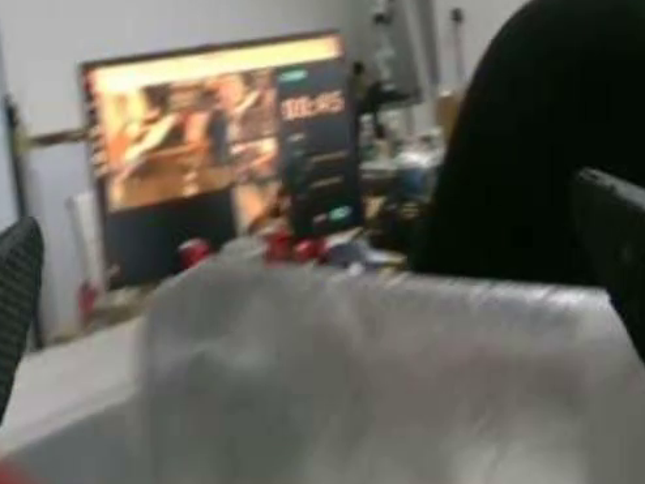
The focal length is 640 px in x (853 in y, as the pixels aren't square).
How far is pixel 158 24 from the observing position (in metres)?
3.62

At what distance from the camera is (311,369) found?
43.5 centimetres

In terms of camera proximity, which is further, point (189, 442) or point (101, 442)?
point (189, 442)

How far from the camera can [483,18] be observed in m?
5.45

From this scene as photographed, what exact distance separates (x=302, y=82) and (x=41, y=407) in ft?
3.79

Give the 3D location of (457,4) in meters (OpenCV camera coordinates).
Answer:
(1.160, -1.551, 5.546)

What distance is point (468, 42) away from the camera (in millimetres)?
5494

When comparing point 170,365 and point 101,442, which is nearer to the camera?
point 101,442

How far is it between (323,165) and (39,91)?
198.2 centimetres

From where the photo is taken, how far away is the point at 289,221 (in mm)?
1408

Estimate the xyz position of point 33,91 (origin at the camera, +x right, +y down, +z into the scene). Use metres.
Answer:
(-1.355, -0.523, 2.809)

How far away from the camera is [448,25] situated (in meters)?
5.63

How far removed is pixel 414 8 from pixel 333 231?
4.53 m

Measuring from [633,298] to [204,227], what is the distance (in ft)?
4.19

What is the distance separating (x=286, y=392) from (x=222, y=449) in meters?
0.05

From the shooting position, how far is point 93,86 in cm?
122.0

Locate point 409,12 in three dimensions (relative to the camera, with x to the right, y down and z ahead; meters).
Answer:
(0.752, -1.516, 5.576)

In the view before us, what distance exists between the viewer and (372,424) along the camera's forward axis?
0.42 meters

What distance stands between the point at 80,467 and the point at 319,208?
110.2 cm

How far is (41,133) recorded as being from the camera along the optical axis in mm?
2857
